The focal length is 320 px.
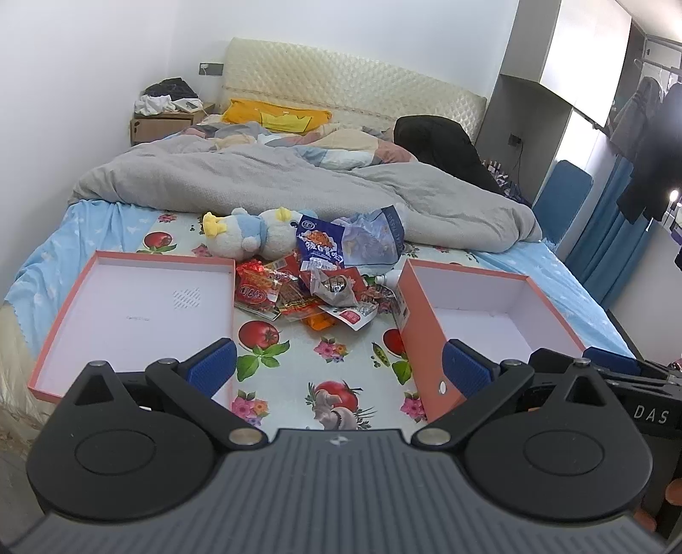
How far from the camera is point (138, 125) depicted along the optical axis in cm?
148.0

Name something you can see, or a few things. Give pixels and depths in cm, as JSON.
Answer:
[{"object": "fruit-print cloth", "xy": [299, 362], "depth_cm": 49.0}, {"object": "shallow lid", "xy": [132, 311], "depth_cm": 46.9}, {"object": "grey duvet", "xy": [299, 183], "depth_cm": 90.6}, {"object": "plush toy", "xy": [247, 239], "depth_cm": 61.4}]

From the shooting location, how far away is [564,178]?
5.510ft

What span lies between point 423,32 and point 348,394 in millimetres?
2250

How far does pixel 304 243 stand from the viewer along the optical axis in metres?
0.655

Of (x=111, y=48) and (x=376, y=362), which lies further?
(x=111, y=48)

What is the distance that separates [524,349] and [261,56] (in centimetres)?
209.9

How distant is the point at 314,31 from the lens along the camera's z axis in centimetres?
168.5

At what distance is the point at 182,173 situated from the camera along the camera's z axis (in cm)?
74.2

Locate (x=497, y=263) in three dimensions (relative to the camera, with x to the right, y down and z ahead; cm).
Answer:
(49.3, -1.3, 92.4)

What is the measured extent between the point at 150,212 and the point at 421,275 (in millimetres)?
695

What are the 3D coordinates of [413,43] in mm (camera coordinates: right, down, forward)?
(496, -1527, 1745)

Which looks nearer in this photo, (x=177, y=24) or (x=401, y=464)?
(x=401, y=464)

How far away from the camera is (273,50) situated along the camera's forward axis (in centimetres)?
168.0

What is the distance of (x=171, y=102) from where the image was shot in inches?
60.80

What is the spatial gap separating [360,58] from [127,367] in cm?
209.3

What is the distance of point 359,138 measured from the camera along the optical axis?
1.294m

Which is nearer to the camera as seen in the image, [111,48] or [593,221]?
[111,48]
